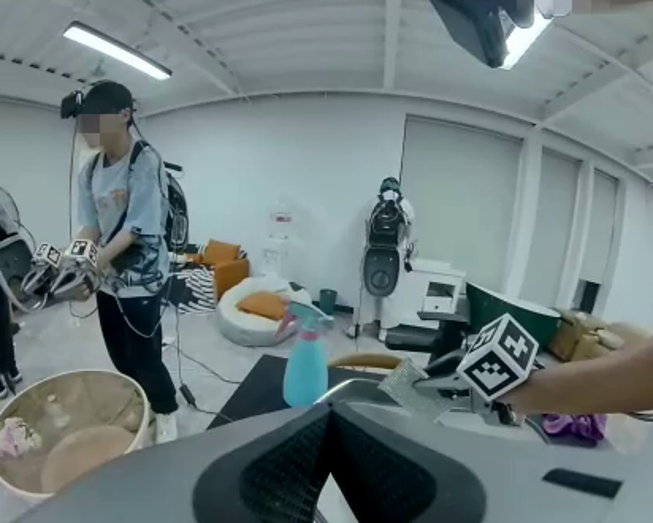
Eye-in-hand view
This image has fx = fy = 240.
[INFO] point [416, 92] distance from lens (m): 2.30
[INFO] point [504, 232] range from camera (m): 2.59
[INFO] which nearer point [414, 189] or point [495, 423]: point [495, 423]
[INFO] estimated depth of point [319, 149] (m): 2.78
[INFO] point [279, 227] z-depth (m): 2.71
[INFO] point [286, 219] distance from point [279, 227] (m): 0.12
